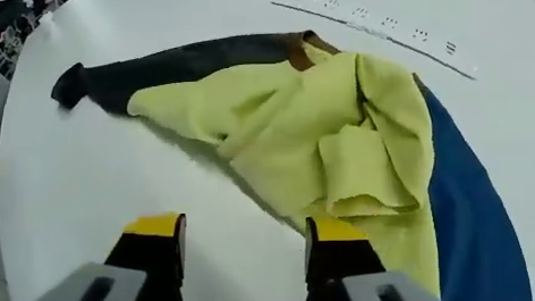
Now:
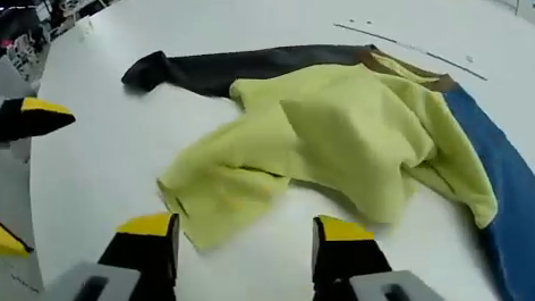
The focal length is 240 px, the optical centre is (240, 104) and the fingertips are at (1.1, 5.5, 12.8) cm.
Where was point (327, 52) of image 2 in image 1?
[253, 46]
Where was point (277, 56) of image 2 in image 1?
[185, 58]
